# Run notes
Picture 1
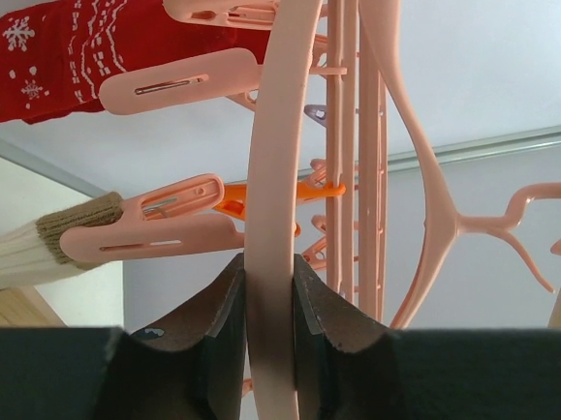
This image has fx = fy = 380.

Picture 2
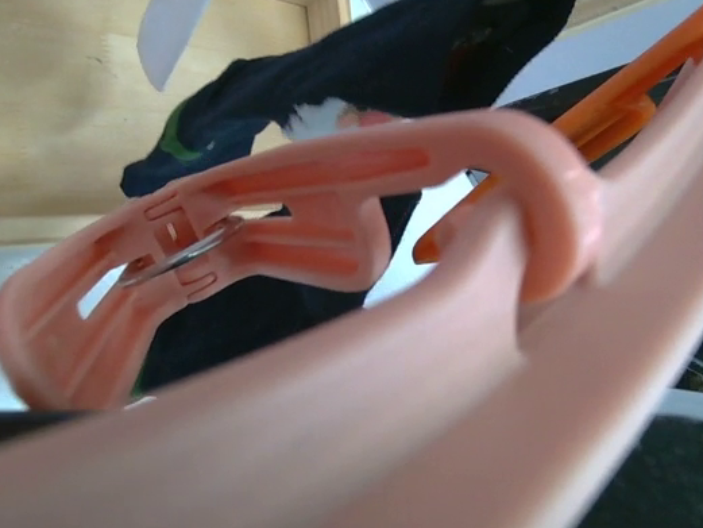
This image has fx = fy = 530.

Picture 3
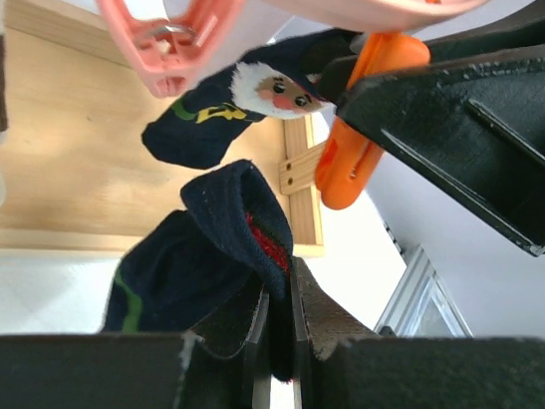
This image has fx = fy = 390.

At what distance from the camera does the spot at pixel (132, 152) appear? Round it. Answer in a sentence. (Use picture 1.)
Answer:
I'd estimate 57 centimetres.
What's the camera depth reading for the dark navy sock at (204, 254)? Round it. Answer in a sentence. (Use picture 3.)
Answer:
The dark navy sock at (204, 254) sits about 15 centimetres away.
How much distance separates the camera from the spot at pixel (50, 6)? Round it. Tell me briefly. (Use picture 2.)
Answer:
37 centimetres.
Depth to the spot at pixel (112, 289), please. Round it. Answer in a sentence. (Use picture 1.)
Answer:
The camera is 67 centimetres from the spot at pixel (112, 289).
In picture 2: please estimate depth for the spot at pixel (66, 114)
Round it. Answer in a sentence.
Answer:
It's 36 centimetres away.
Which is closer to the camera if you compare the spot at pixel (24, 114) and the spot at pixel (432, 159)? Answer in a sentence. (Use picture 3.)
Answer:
The spot at pixel (432, 159) is nearer the lens.
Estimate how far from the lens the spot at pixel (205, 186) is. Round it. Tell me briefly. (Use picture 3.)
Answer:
13 centimetres from the camera.
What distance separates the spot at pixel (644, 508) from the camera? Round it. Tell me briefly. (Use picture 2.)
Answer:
Estimated at 3 centimetres.
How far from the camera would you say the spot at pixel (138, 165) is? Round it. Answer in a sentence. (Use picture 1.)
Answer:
That's 62 centimetres.
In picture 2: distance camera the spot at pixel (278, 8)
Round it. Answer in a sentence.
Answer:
It's 48 centimetres away.
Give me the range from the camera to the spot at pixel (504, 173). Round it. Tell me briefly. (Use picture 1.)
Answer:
70 centimetres or so.
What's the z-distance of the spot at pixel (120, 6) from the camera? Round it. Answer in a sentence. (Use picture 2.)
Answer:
It's 40 centimetres away.
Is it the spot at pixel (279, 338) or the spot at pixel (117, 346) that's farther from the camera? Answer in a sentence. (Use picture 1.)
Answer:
The spot at pixel (279, 338) is more distant.
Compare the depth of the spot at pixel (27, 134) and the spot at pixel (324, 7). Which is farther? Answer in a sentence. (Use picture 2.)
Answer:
The spot at pixel (324, 7) is more distant.
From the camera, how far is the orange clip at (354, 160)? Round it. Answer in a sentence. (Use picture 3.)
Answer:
The orange clip at (354, 160) sits about 12 centimetres away.
